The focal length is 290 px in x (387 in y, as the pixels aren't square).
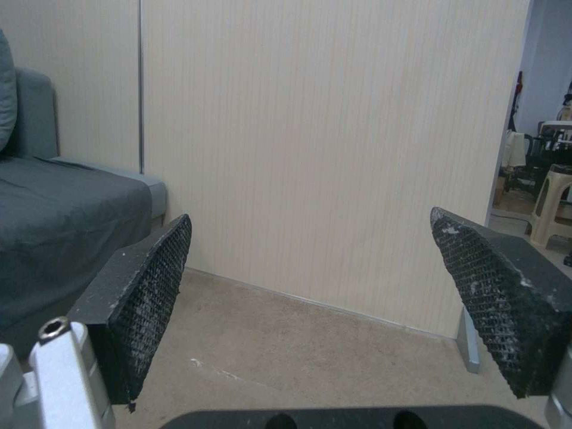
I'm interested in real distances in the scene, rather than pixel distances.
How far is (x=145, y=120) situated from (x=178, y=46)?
251mm

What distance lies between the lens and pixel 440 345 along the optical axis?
0.930m

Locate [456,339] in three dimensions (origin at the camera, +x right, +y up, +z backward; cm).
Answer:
(55.4, -30.3, -94.2)

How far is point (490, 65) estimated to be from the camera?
77.7 centimetres

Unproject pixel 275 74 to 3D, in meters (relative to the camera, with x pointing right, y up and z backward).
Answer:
(-0.038, 0.342, -0.930)

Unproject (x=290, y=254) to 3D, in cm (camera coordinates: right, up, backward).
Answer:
(1.1, -10.3, -103.9)

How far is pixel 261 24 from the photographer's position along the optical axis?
909mm

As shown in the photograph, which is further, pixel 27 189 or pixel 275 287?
pixel 275 287

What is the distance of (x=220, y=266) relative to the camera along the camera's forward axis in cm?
112.8

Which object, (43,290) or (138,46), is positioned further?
(138,46)

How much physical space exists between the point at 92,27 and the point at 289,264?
0.990m

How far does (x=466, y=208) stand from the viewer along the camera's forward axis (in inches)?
34.00

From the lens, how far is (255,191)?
103.0cm

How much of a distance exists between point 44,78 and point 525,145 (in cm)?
470.8

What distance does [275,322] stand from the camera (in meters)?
0.933

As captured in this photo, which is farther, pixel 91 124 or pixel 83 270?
pixel 91 124

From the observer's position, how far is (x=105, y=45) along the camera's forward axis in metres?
1.074

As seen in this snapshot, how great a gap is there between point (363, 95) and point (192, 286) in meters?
0.758

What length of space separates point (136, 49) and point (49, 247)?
624mm

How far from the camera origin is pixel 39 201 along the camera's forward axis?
2.427ft

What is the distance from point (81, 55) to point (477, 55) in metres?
1.360
